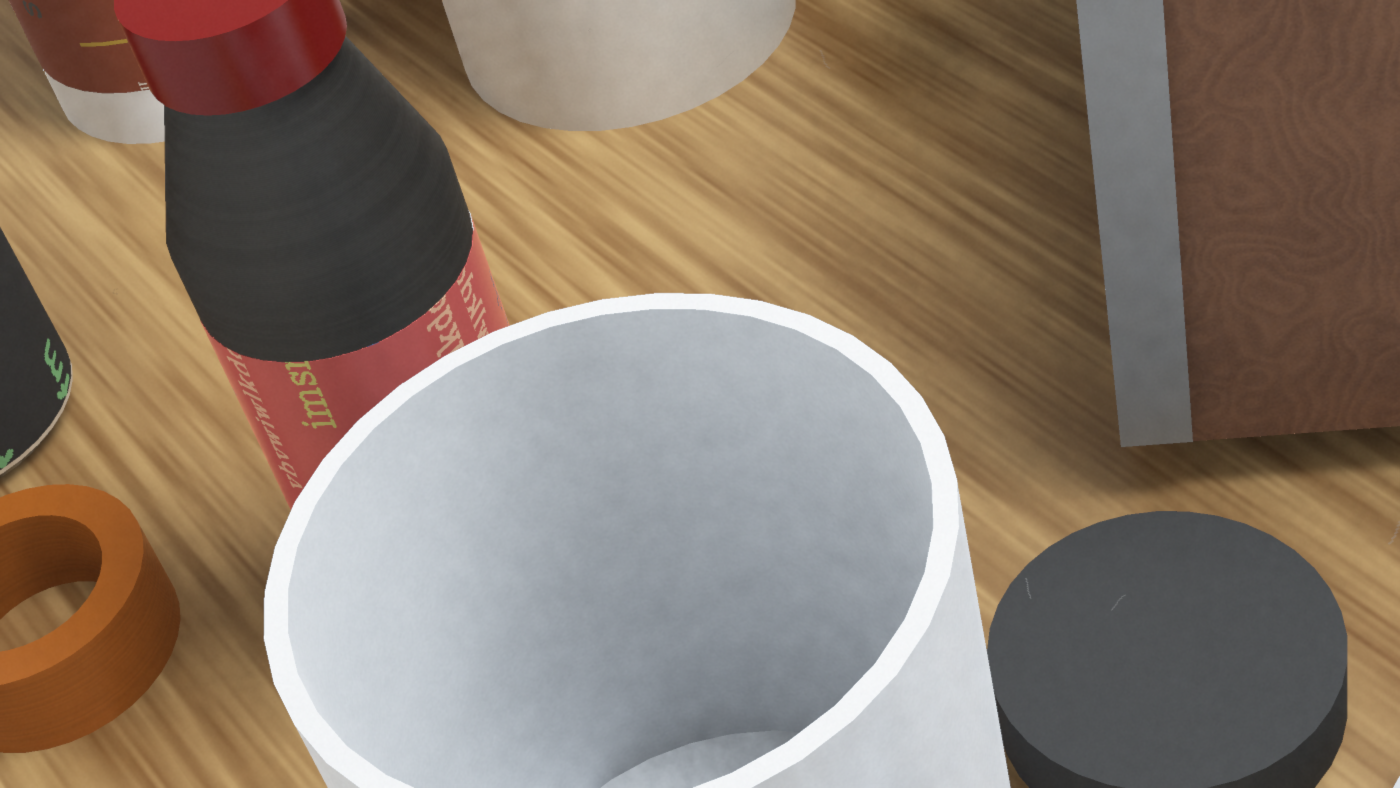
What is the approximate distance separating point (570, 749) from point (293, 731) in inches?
2.44

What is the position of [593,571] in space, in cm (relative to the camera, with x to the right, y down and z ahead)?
(-1.6, 2.7, 34.6)

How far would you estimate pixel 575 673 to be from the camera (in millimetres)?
358

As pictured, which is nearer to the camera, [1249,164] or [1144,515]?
[1249,164]

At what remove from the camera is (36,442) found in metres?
0.462

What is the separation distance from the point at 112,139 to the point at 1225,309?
0.281 meters

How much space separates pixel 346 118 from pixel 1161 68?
0.388ft

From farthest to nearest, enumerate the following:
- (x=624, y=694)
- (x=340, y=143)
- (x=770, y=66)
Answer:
(x=770, y=66) → (x=624, y=694) → (x=340, y=143)

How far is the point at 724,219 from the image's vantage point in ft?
1.563

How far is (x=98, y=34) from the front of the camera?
51.4 centimetres

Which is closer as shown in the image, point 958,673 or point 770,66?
point 958,673

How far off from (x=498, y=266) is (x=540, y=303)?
0.65 inches

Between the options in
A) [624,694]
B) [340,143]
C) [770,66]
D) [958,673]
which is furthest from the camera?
[770,66]

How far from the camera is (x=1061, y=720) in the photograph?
35.4 centimetres

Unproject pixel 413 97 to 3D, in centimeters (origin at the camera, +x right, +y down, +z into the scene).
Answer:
(-6.6, -6.8, 52.8)

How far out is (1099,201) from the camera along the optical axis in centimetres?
35.4

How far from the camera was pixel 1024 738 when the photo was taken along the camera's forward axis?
354 millimetres

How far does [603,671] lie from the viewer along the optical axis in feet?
1.182

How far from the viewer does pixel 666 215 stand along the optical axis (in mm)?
481

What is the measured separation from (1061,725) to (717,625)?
0.055 metres

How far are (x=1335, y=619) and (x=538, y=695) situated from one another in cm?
12.4

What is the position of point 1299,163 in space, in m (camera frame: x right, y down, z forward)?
(0.090, -0.035, 0.348)

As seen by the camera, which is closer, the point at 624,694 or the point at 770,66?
the point at 624,694
